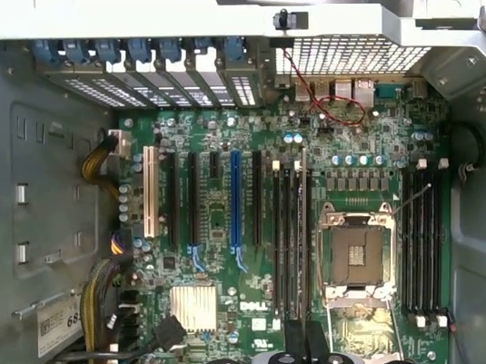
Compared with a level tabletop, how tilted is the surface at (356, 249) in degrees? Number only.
5
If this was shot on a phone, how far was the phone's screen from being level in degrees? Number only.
8
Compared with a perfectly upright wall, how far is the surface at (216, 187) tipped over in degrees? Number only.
85
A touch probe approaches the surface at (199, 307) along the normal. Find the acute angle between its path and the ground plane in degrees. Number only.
85
